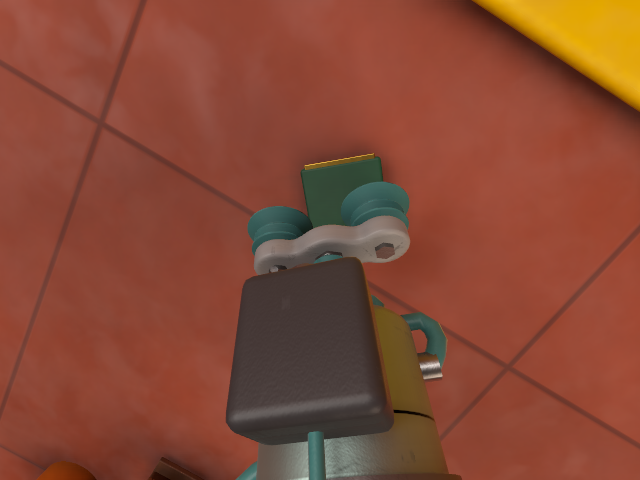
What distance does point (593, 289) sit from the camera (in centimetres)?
18.6

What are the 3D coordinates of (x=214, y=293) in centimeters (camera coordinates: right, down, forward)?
(-7.2, 3.6, 21.2)

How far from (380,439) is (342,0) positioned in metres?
0.191

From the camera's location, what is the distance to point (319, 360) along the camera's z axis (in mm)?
62

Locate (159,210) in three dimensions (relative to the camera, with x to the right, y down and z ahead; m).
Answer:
(-0.103, -0.019, 0.201)

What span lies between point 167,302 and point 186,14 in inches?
6.94

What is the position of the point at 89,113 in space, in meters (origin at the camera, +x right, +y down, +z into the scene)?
(-0.140, -0.077, 0.189)

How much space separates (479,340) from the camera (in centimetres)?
20.2

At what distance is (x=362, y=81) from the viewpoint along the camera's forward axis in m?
0.170

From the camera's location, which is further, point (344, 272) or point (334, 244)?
point (334, 244)

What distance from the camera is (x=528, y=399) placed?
20.9 centimetres

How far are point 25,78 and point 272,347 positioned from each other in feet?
0.783

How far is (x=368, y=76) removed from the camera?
0.169 meters

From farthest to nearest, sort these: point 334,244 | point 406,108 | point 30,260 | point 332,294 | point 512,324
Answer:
point 30,260, point 512,324, point 406,108, point 334,244, point 332,294

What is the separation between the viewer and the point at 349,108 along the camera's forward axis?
17.4 cm

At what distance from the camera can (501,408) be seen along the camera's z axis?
21.3 cm

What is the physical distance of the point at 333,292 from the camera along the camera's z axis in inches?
2.80

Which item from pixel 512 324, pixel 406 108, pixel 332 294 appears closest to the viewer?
pixel 332 294

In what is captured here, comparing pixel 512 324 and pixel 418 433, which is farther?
pixel 512 324

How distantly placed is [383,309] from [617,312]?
7.30 inches

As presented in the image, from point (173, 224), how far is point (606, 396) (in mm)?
303

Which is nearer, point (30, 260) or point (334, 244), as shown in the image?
point (334, 244)

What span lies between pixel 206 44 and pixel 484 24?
147mm
